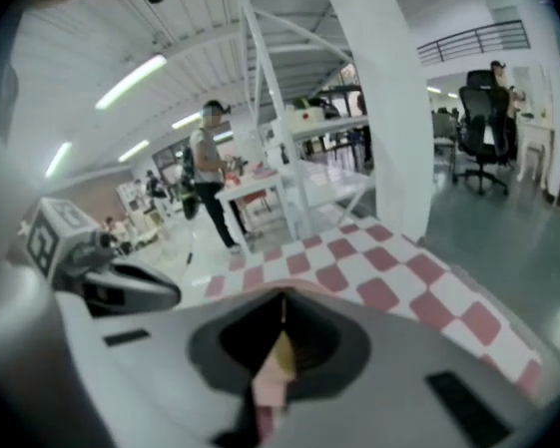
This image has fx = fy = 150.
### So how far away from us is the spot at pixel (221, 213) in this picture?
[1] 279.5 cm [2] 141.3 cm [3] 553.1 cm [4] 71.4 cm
2

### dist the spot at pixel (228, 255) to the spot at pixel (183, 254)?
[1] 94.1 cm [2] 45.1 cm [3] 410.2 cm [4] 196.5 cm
1

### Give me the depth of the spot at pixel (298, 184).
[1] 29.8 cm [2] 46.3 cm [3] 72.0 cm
3

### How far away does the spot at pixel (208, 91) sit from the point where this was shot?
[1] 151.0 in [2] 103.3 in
2

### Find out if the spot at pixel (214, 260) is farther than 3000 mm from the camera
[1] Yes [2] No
2

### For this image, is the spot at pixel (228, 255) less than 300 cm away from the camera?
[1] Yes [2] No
1

